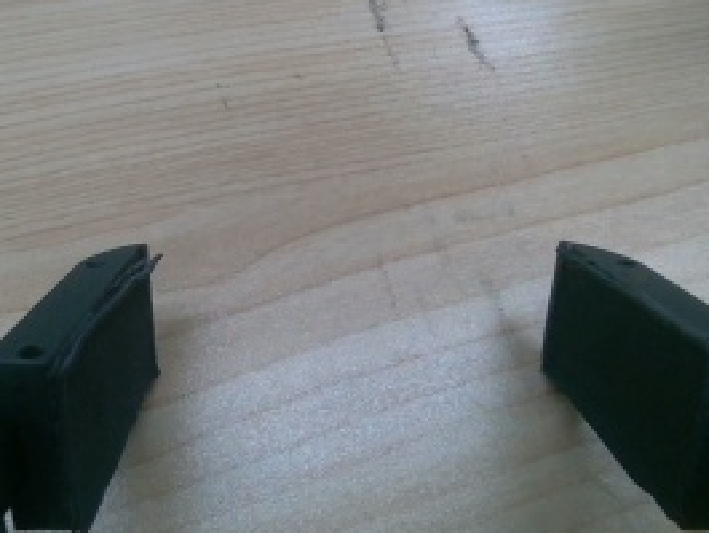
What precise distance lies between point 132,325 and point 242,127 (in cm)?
6.5

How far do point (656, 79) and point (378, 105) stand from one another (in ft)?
0.222

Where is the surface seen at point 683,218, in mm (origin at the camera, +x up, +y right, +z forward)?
(10, 67, 127)

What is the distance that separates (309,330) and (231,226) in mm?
28

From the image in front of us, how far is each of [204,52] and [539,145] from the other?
8.2 cm

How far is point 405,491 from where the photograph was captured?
0.096 m

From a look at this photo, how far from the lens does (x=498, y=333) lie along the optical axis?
11.1 cm

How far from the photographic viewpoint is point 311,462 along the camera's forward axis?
0.319 ft

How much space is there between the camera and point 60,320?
0.066 metres

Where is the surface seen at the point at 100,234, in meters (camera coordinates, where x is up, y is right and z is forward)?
(0.007, -0.052, 0.114)

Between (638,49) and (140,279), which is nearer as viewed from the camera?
(140,279)

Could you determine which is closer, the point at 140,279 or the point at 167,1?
the point at 140,279

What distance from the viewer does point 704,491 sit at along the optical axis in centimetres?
7.0

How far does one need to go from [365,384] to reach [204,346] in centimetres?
3.0

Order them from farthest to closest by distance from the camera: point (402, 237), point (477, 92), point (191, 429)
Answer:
point (477, 92) > point (402, 237) > point (191, 429)

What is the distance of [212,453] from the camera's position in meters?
0.096

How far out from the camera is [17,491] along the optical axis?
60mm

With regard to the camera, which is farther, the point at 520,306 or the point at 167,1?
the point at 167,1

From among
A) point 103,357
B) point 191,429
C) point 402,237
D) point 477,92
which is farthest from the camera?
point 477,92

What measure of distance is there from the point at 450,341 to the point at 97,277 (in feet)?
0.207

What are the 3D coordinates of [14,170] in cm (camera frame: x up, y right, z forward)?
(2.1, -7.5, 11.9)

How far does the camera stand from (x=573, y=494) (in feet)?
0.325

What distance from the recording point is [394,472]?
0.098 m
